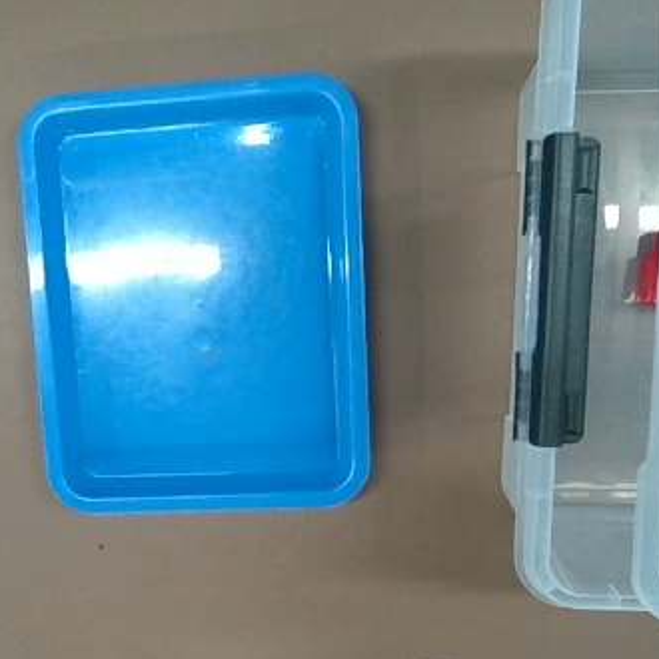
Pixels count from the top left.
### Which horizontal direction does the blue tray at (194, 210) take toward the black latch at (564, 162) in this image, right or left?
A: right B: left
A

### Is the width of the blue tray at (194, 210) larger than 10cm?
A: No B: Yes
B

